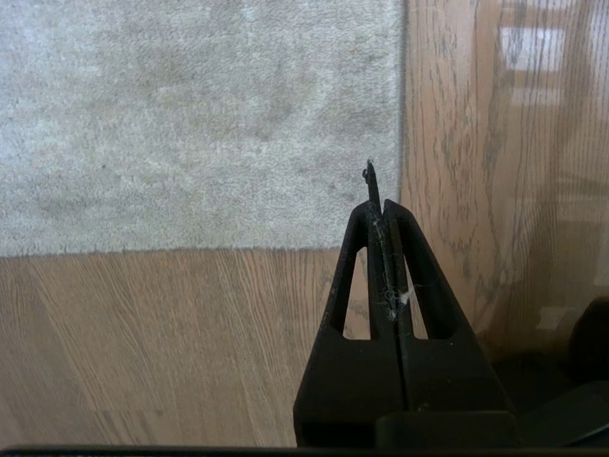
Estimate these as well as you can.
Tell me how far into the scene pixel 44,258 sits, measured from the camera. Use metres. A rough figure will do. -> It's 0.58 metres away.
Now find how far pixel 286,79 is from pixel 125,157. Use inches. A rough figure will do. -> It comes to 8 inches.
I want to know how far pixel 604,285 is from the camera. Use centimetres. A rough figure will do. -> It's about 49 centimetres away.
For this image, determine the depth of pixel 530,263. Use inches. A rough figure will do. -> Around 19 inches.
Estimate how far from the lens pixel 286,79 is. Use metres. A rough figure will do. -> Estimated at 0.43 metres.
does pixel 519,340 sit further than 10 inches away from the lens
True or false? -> True
